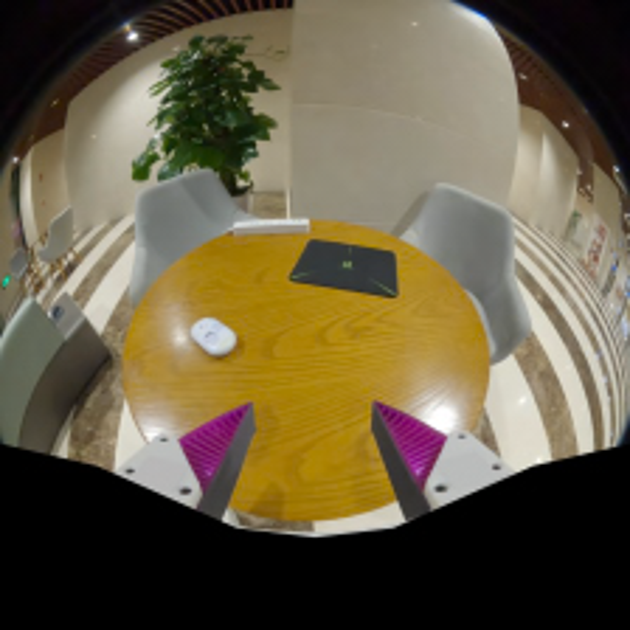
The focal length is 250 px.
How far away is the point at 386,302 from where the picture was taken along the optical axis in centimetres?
51.2

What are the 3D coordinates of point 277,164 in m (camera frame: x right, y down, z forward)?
(-0.572, -2.229, 3.155)

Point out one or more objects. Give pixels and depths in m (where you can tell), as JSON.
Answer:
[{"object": "wide pillar", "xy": [395, 99]}, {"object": "white mouse", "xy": [215, 338], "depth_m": 0.395}, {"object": "potted green plant", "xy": [212, 108]}, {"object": "black mouse mat", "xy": [347, 265], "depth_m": 0.598}, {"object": "round wooden table", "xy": [324, 381], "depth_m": 0.378}]

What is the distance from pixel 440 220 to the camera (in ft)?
3.455

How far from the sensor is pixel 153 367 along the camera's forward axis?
1.223ft

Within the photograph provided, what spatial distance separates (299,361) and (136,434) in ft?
3.897

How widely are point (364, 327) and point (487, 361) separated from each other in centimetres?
27.4

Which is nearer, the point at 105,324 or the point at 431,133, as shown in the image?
the point at 431,133

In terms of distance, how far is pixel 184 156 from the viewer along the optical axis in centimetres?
104.3

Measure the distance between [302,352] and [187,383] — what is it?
0.674 feet

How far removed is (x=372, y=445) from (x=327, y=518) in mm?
125

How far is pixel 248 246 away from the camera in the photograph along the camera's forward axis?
0.667 meters

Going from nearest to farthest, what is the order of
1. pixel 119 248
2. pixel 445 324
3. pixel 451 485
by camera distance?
1. pixel 451 485
2. pixel 445 324
3. pixel 119 248

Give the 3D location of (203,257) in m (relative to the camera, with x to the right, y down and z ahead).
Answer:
(-0.312, -0.159, 0.628)

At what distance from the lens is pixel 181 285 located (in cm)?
53.9

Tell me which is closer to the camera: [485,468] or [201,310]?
[485,468]

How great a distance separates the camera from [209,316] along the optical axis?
46.9 centimetres

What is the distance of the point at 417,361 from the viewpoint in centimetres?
40.7
